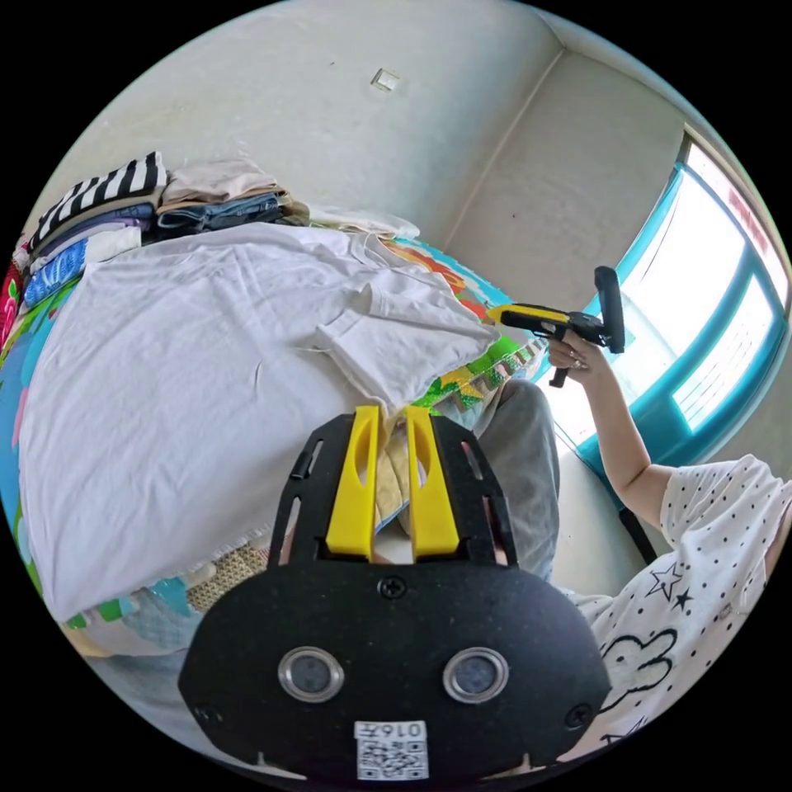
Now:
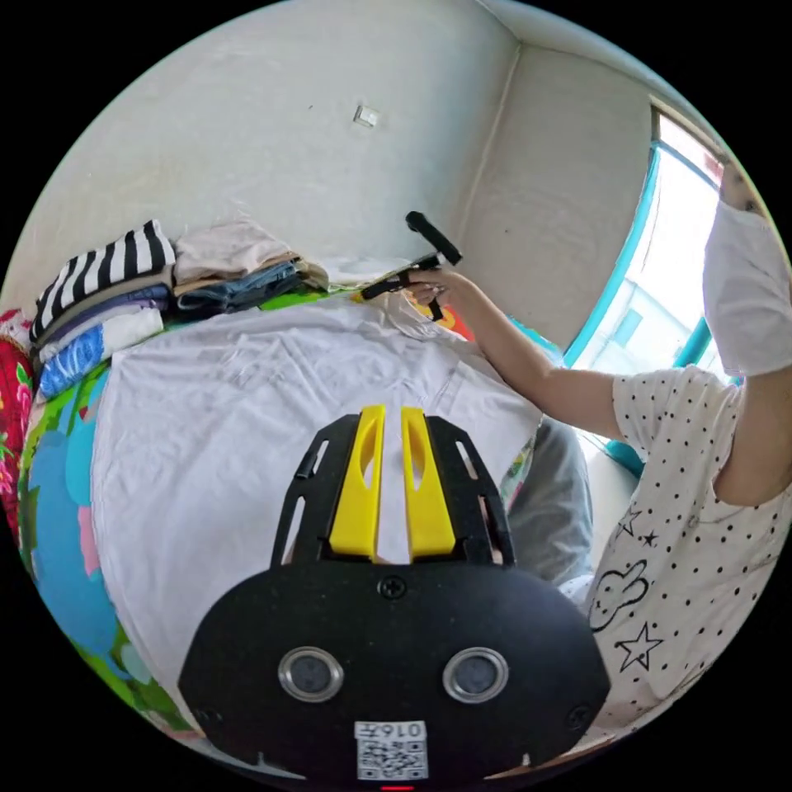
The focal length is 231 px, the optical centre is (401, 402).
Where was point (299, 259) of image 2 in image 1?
[284, 193]
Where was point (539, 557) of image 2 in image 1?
hidden
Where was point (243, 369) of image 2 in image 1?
[190, 269]
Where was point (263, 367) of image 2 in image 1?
[207, 267]
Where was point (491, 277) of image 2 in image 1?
[489, 258]
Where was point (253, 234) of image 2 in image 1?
[246, 169]
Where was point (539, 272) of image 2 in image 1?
[539, 260]
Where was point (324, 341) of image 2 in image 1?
[275, 253]
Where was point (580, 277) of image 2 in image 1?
[580, 271]
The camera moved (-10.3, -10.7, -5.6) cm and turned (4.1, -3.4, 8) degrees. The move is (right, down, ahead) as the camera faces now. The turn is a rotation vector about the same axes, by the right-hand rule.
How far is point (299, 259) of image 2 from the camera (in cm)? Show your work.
Match in image 1: (284, 193)
Lens distortion: too large to triangulate
Depth by eye ≈ 61.2 cm
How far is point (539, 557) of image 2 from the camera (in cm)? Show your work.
Match in image 1: hidden, so can't triangulate
Depth by eye ≈ 39.1 cm
